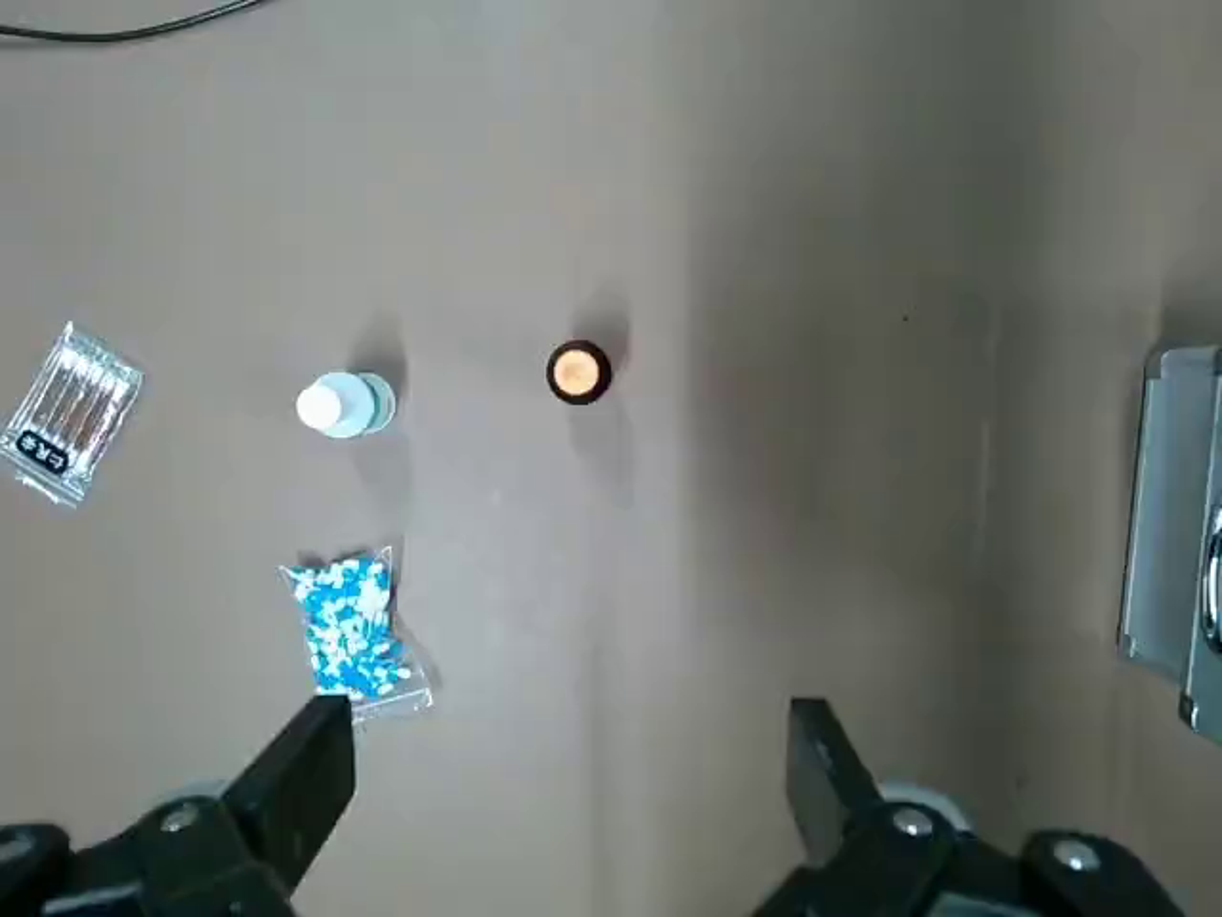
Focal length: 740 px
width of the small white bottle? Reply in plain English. It measures about 1.7 inches.
